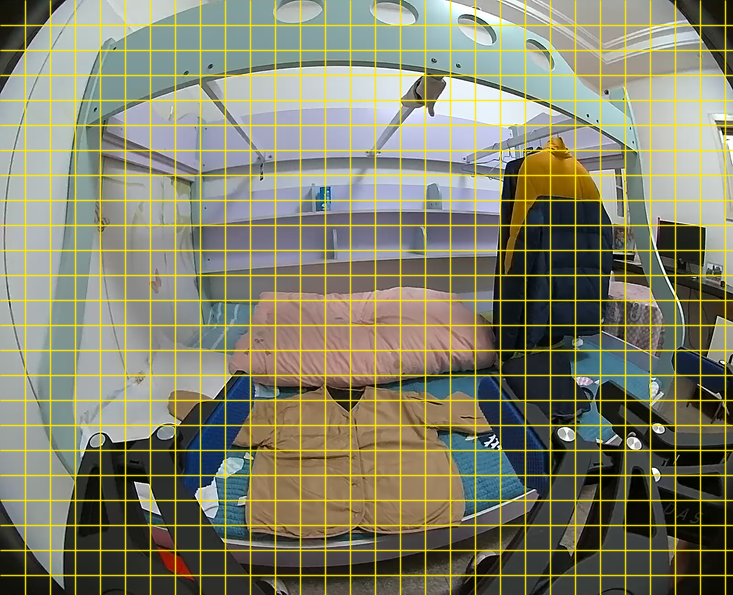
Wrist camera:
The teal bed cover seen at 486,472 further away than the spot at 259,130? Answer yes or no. no
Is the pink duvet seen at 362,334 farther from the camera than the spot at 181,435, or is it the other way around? The pink duvet seen at 362,334.
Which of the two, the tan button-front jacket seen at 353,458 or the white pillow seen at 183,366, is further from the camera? It's the white pillow.
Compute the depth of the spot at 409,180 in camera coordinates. 148.2 centimetres, roughly.
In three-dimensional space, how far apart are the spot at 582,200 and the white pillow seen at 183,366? Looks like 158.6 centimetres.
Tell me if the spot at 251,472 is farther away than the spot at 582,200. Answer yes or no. no
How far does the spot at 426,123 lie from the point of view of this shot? Estimated at 138.8 centimetres.
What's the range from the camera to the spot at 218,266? Roughly 136.7 centimetres from the viewpoint.
